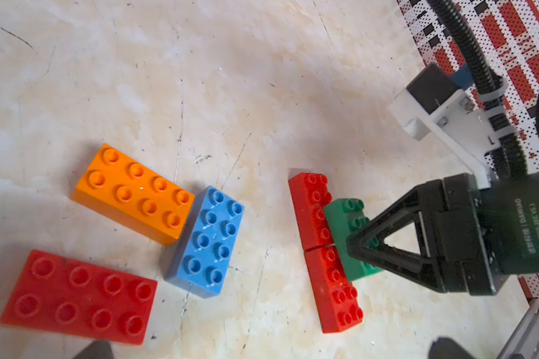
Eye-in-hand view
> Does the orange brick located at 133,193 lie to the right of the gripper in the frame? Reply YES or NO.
NO
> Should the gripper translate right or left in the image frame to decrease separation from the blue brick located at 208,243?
left
